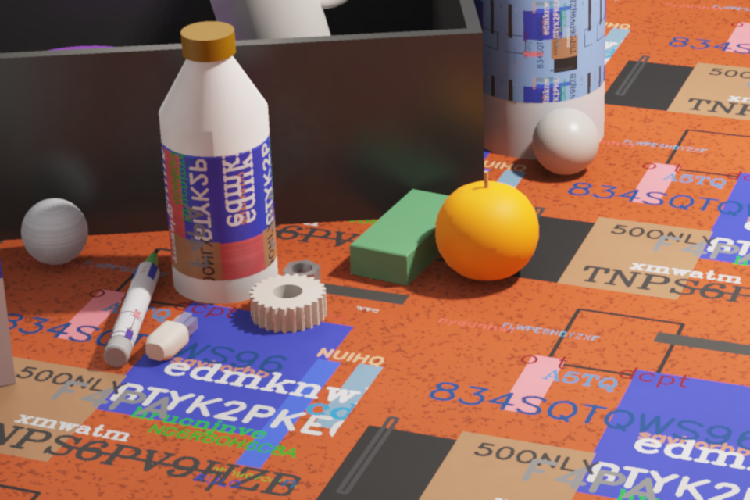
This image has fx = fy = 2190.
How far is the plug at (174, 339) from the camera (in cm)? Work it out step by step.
Actual size: about 1.7 cm
Edge pixels: (161, 325), (182, 347)
Apparent size = sqrt((182 - 161)^2 + (347 - 325)^2) = 30 px
Depth = focal length * actual size / apparent size = 2190 * 1.7 / 30 = 124.1 cm
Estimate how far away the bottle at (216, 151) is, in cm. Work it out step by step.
Actual size: about 16.3 cm
Edge pixels: (206, 22), (228, 302)
Apparent size = sqrt((228 - 206)^2 + (302 - 22)^2) = 281 px
Depth = focal length * actual size / apparent size = 2190 * 16.3 / 281 = 127.0 cm
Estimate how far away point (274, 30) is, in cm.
140.7
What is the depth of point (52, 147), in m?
1.32
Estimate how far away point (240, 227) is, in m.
1.25
